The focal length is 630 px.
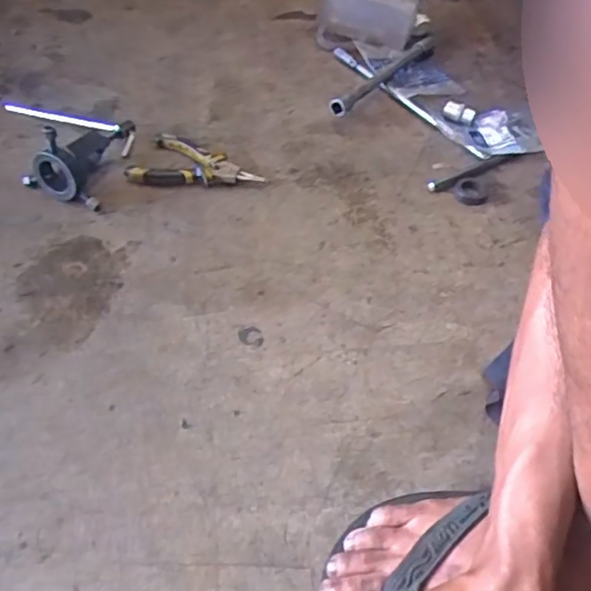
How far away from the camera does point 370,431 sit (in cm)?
50.6

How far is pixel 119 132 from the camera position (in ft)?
2.466

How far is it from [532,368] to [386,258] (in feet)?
1.039

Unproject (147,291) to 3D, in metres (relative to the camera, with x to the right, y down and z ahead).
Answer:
(-0.141, -0.004, 0.600)

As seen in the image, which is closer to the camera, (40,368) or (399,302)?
(40,368)

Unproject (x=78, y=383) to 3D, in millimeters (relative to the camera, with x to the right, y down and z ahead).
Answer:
(-182, 74, 528)

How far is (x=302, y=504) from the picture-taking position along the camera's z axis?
46.3 cm

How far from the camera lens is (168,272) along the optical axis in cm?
62.0

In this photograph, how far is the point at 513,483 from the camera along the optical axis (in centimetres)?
32.9

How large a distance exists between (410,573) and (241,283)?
1.038 feet

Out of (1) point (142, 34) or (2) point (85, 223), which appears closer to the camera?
(2) point (85, 223)

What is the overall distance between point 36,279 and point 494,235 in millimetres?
475

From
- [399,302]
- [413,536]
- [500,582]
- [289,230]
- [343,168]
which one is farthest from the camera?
[343,168]

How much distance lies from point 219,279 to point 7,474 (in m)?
0.253

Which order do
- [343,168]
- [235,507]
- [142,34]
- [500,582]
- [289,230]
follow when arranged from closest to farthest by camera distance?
[500,582] < [235,507] < [289,230] < [343,168] < [142,34]

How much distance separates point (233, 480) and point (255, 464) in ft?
0.068

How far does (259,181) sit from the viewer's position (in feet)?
2.343

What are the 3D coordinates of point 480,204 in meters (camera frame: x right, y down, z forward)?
(0.209, -0.103, 0.711)

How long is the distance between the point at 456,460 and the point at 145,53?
76.6 cm

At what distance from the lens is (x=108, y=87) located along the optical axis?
0.886 meters

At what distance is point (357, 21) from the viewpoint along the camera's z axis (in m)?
0.973

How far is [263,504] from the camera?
0.461 metres
